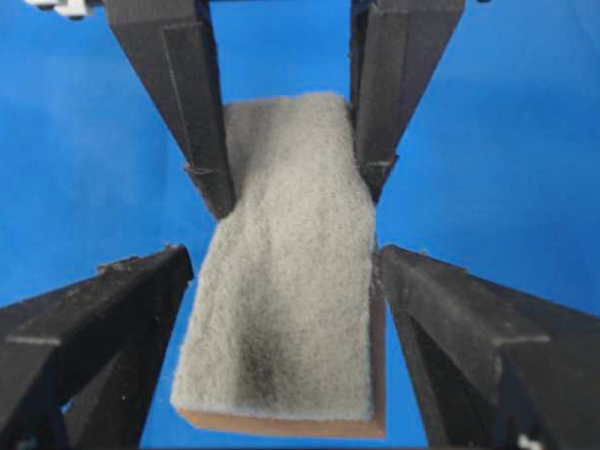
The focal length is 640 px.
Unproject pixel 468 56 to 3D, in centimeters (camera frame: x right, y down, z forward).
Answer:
(11.6, -11.7, 44.8)

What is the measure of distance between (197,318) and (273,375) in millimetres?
29

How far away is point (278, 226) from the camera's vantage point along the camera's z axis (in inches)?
7.87

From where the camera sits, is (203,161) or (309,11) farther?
(309,11)

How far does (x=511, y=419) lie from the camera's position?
0.269ft

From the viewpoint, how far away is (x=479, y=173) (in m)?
0.393

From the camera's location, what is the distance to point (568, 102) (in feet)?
1.374

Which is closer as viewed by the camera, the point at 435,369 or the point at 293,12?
the point at 435,369

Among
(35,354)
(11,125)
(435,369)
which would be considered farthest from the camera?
(11,125)

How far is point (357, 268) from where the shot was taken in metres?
0.188

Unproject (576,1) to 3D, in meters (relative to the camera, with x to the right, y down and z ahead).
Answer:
(0.200, -0.162, 0.470)

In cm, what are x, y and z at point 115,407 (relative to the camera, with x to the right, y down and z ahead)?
(-3.6, 3.5, 12.3)

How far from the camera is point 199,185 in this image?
8.15 inches

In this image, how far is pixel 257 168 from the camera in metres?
0.216

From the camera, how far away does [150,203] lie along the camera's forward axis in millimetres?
396

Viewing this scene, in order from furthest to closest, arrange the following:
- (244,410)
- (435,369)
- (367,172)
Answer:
(367,172) → (244,410) → (435,369)

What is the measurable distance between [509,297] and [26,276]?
13.07 inches

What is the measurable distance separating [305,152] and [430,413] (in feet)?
0.350

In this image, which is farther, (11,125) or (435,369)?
(11,125)

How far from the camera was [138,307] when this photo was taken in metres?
0.121

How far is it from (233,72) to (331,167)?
0.266 metres

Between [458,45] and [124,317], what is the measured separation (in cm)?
39.6
